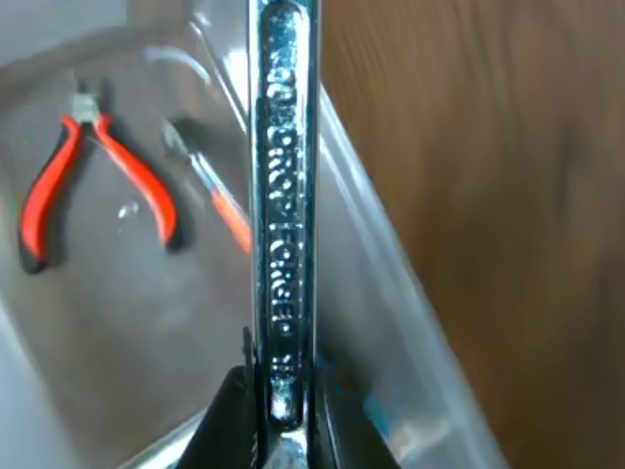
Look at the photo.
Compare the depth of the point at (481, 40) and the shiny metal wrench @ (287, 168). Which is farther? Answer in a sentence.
My answer is the point at (481, 40).
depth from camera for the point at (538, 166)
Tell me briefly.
36.6 centimetres, roughly.
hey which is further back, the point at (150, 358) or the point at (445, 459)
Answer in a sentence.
That would be the point at (445, 459).
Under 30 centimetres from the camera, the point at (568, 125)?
Nope.
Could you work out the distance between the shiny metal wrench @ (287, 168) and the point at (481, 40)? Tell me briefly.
approx 32.8 centimetres
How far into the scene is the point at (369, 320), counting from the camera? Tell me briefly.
About 32.7 centimetres from the camera.
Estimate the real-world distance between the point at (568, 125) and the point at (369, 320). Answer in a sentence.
I'd say 19.6 centimetres.
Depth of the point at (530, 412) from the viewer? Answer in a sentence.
It's about 35.9 centimetres away.
